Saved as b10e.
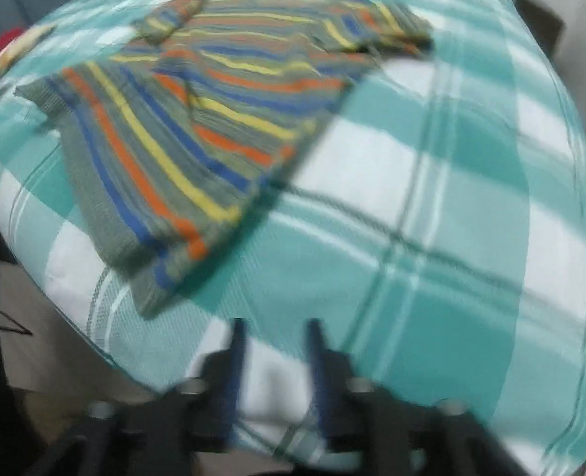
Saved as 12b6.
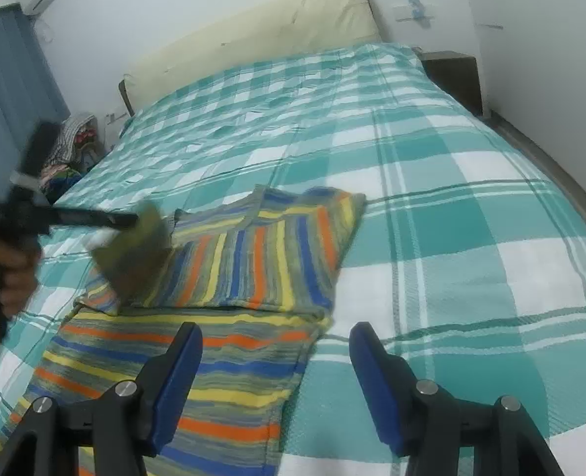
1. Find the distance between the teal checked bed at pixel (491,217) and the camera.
About 9.6 inches
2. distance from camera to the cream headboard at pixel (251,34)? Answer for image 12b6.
About 54.2 inches
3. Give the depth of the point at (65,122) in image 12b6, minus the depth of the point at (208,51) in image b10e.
59.8 inches
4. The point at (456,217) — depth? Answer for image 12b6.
About 10.4 inches
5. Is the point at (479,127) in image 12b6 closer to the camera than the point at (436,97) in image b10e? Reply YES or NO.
NO
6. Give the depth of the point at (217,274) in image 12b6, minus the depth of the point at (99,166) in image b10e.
4.5 inches
